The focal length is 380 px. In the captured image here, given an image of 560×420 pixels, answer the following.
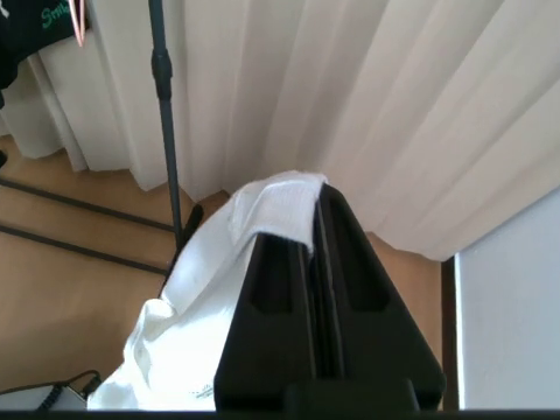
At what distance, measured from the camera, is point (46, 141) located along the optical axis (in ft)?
4.362

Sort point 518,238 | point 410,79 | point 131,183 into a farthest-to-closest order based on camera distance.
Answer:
1. point 131,183
2. point 518,238
3. point 410,79

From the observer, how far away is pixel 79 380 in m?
1.095

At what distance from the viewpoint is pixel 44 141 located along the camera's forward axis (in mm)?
1327

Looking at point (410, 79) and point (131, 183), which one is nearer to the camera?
point (410, 79)

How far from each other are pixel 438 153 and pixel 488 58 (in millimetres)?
294

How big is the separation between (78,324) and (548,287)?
1.344 meters

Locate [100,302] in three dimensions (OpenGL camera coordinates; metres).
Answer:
(-0.579, -0.299, -1.214)

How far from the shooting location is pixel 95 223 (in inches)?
52.86

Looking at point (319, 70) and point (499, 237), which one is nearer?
point (319, 70)

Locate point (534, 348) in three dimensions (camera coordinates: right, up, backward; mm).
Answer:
(647, -351, -962)

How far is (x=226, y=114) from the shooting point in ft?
3.664

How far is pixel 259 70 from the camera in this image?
94.8 cm

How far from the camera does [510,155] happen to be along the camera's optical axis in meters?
0.969

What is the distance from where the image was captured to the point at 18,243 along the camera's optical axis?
4.133ft

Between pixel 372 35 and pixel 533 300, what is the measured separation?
0.807m

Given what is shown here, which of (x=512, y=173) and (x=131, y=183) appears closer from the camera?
(x=512, y=173)

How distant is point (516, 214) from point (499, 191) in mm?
142

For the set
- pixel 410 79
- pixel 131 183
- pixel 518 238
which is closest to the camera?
pixel 410 79

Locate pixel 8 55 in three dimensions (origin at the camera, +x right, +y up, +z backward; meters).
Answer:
(-0.554, 0.316, -0.758)

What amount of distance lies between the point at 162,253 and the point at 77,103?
0.554 meters

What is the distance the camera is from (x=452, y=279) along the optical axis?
4.640 feet

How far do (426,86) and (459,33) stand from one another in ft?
0.440
